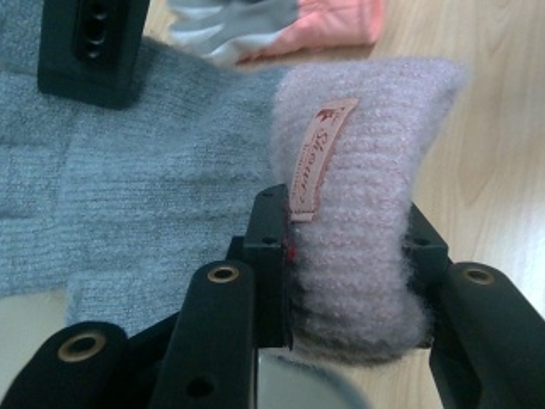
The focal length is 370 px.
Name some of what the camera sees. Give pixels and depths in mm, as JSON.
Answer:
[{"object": "glove", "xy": [128, 169], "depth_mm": 122}, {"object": "fuzzy lilac cuff", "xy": [360, 161], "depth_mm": 88}]

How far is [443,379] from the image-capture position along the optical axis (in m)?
0.07

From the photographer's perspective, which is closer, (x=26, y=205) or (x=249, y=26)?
(x=26, y=205)

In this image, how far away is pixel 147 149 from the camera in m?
0.13

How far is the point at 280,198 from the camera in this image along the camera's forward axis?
0.10 metres

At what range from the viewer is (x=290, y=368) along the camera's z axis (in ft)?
0.77

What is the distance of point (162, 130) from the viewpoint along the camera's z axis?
0.13 meters

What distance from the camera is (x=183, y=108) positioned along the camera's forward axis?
0.446 ft

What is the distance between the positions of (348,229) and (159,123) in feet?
0.27

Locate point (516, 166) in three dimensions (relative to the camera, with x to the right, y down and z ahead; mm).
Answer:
(163, -26, 235)

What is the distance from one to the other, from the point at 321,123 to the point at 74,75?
62mm

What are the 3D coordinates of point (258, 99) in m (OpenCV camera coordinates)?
(-0.005, -0.037, 0.130)

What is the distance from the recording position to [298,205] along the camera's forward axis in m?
0.09

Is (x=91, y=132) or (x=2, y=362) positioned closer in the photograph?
(x=91, y=132)

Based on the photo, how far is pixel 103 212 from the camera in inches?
4.63

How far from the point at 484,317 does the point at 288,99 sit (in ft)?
0.29

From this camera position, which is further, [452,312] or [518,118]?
[518,118]
